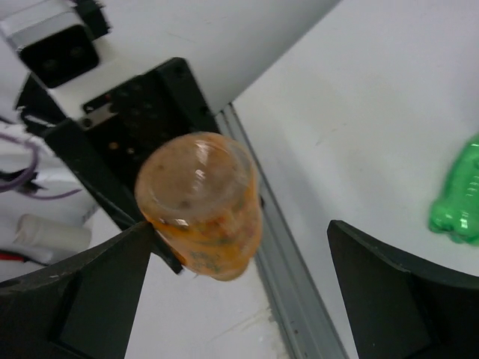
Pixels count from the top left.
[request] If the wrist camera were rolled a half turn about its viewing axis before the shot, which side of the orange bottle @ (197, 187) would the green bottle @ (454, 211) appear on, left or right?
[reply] left
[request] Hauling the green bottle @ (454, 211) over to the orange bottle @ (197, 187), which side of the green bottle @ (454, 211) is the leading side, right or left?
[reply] left
